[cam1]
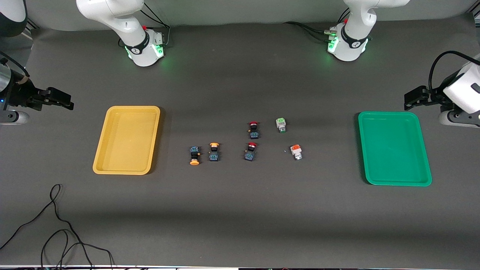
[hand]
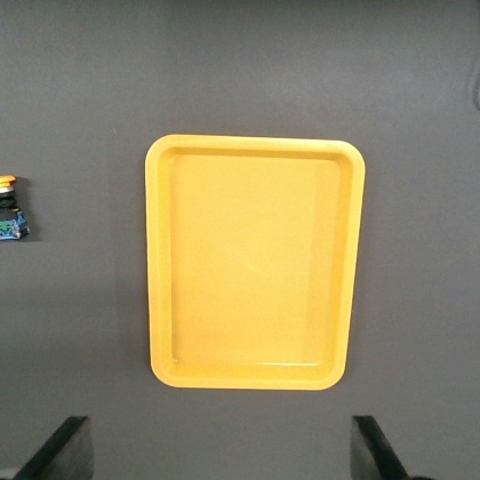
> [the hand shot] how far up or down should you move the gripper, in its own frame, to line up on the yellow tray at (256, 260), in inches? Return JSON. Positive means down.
{"down_in": -1.2}
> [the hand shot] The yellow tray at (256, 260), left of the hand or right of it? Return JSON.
{"answer": "right"}
